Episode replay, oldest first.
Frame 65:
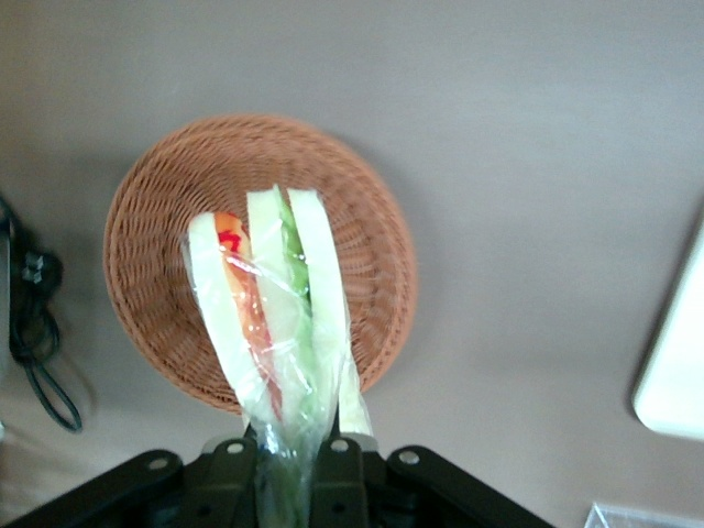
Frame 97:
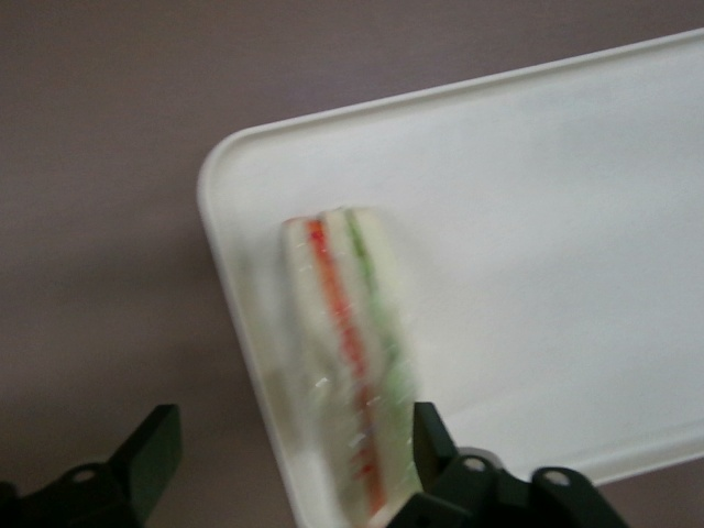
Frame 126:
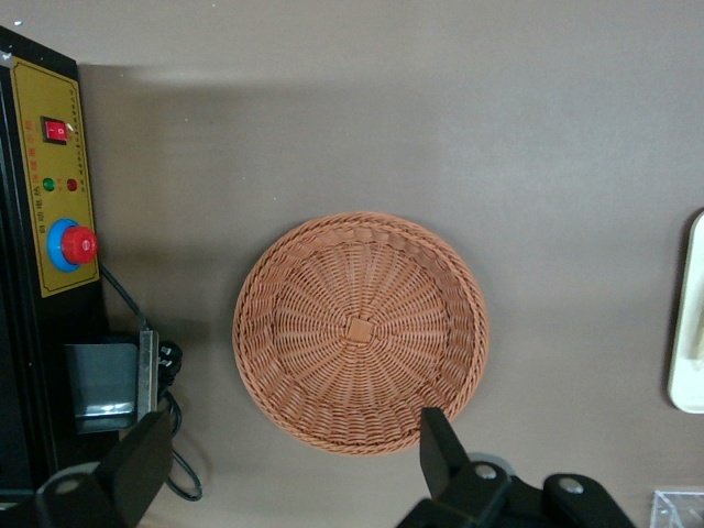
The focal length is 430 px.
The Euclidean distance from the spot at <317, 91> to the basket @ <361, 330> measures 28.7 centimeters.
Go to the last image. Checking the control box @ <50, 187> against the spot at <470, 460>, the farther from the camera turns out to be the control box @ <50, 187>.
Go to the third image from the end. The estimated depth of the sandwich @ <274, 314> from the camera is 13.1 centimeters.
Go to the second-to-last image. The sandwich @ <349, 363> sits 19.2 centimeters from the camera.
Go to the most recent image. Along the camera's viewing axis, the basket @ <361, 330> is 52.3 centimeters out.
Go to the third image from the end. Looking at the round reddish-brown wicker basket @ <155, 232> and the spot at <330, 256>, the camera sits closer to the spot at <330, 256>.
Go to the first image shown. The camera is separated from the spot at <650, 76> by 35.8 centimeters.
